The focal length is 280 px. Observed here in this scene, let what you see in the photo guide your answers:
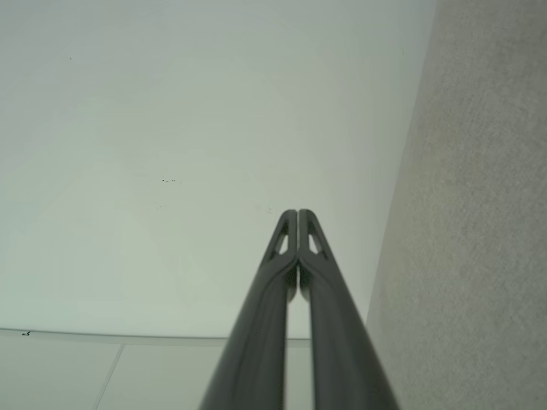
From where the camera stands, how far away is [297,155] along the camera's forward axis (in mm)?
571

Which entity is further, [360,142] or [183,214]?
[183,214]

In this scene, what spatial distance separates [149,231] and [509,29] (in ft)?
2.362

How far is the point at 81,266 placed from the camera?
0.753 meters

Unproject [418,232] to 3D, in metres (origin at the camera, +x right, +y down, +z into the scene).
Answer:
(0.152, 0.029, 0.281)

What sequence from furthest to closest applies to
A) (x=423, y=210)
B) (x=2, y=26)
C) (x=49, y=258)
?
(x=49, y=258) > (x=2, y=26) > (x=423, y=210)

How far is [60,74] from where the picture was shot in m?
0.527

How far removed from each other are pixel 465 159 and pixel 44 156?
755 millimetres

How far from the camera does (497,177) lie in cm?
16.5

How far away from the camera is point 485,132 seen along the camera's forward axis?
0.175 metres

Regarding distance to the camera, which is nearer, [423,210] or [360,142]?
[423,210]

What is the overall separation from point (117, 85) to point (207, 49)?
0.613 ft

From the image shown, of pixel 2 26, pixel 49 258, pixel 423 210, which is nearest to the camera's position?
pixel 423 210

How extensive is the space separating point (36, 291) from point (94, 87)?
2.052 feet

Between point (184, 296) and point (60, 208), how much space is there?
1.217 feet

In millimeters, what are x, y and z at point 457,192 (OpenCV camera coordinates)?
(145, -10, 208)

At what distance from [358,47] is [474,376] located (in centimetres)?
49.2

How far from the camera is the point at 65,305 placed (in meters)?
0.829

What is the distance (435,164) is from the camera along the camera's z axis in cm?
24.3

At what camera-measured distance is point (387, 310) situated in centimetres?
38.6

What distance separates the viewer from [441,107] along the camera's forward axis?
0.764 ft

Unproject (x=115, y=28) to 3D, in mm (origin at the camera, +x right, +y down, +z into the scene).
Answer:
(-274, -307, 486)
